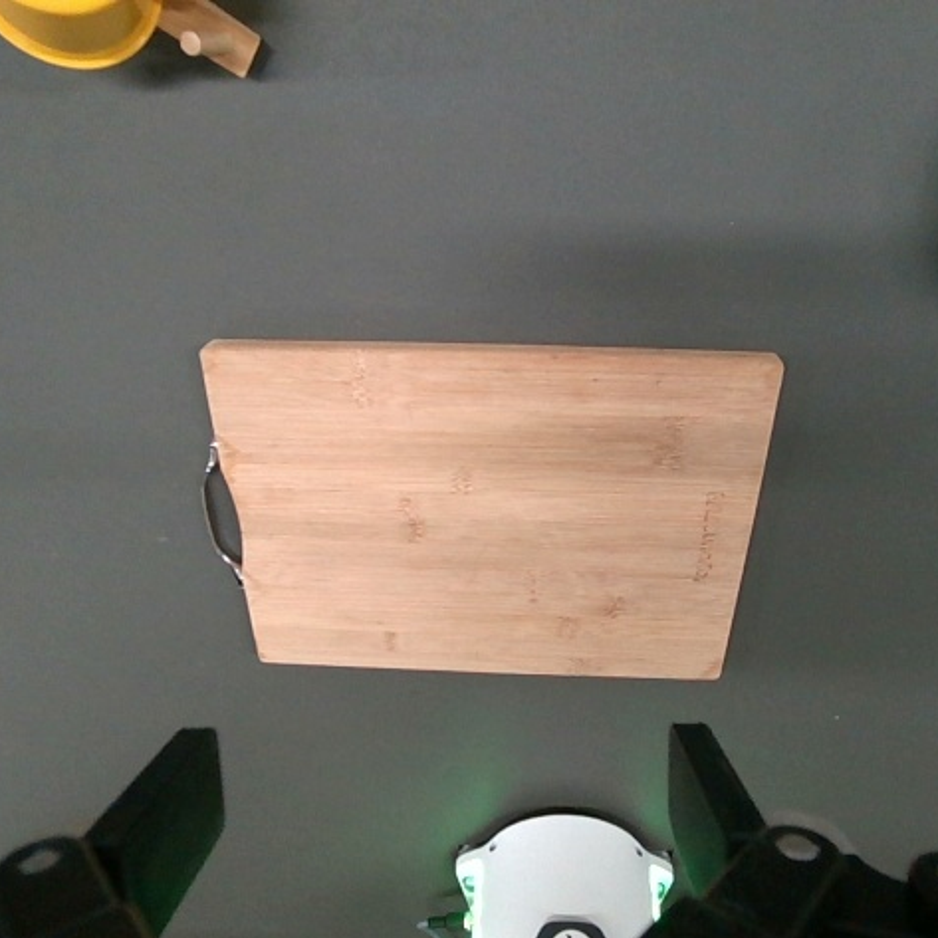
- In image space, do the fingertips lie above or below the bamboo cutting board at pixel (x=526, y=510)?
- below
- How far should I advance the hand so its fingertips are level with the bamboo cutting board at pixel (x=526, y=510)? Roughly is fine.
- 0.32m
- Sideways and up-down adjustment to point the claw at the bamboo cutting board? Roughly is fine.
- 0.03m right; 0.02m up
